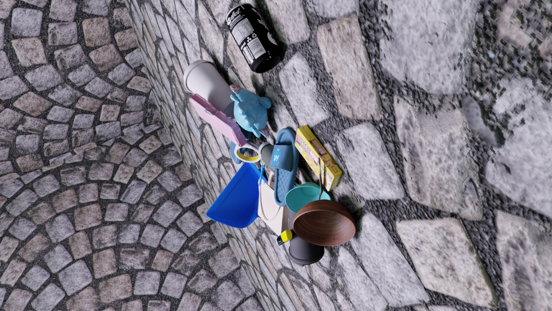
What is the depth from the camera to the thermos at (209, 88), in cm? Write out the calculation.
Opposite edges: (184, 71), (233, 102)
True size parallel to the image plane ≈ 19.8 cm
Size in pixels = sqrt((233 - 184)^2 + (102 - 71)^2) = 58 px
Focal length ≈ 400 px
Distance from the camera = focal length * true size / size in pixels = 400 * 19.8 / 58 = 136.6 cm
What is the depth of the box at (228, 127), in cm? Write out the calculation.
Opposite edges: (190, 98), (258, 150)
True size parallel to the image plane ≈ 27.2 cm
Size in pixels = sqrt((258 - 190)^2 + (150 - 98)^2) = 86 px
Distance from the camera = focal length * true size / size in pixels = 400 * 27.2 / 86 = 126.5 cm
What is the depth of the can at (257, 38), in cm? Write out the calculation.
Opposite edges: (236, 6), (272, 69)
True size parallel to the image plane ≈ 16.5 cm
Size in pixels = sqrt((272 - 236)^2 + (69 - 6)^2) = 73 px
Distance from the camera = focal length * true size / size in pixels = 400 * 16.5 / 73 = 90.4 cm
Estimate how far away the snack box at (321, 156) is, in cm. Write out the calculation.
Opposite edges: (297, 129), (337, 185)
True size parallel to the image plane ≈ 16.3 cm
Size in pixels = sqrt((337 - 297)^2 + (185 - 129)^2) = 69 px
Distance from the camera = focal length * true size / size in pixels = 400 * 16.3 / 69 = 94.5 cm
